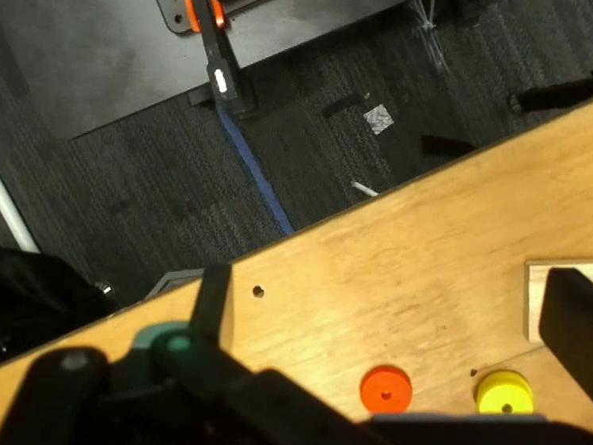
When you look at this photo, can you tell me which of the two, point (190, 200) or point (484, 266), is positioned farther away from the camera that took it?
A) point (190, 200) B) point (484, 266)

A)

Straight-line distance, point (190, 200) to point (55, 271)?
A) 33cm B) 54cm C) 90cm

A)

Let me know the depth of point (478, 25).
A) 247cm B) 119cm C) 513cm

B)

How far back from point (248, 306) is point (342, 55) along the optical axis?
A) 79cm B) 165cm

A)

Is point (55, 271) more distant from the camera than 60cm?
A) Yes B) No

A)

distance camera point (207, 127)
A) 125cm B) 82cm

A)

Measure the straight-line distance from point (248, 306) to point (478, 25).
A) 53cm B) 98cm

B)

